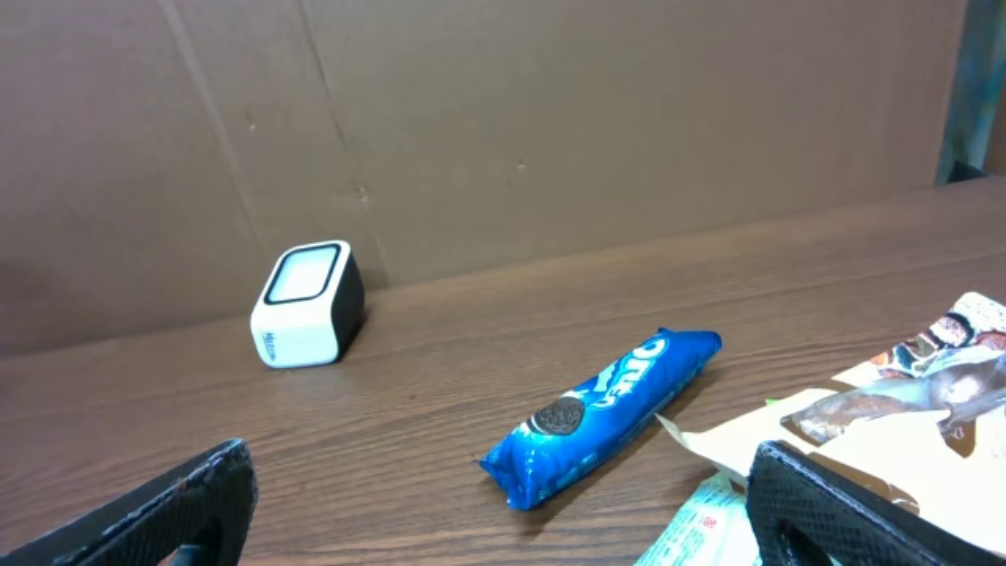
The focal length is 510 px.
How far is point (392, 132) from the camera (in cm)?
58.2
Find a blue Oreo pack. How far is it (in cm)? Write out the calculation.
Location: (605, 412)
Edges: (585, 380), (629, 442)
Apparent size = √((629 − 585)² + (442 − 380)²) = 76 px
Physical size ≈ 5.1 cm
Distance from the camera = focal length × physical size ÷ apparent size = 510 × 5.1 ÷ 76 = 34.2 cm
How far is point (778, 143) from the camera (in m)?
0.576
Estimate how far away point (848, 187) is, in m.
0.594
